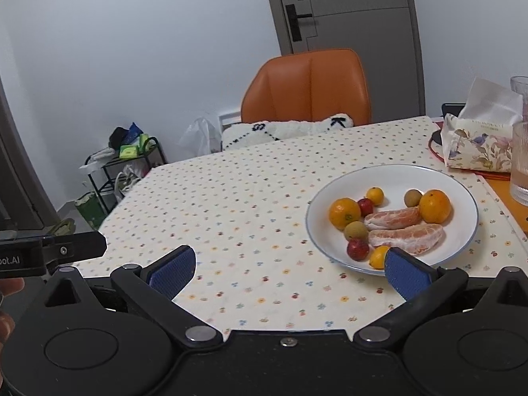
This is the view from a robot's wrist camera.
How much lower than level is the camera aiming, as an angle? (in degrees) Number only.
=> 31
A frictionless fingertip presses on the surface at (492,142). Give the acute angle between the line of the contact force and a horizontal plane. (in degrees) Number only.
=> 43
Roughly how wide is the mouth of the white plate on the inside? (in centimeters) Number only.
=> 19.2
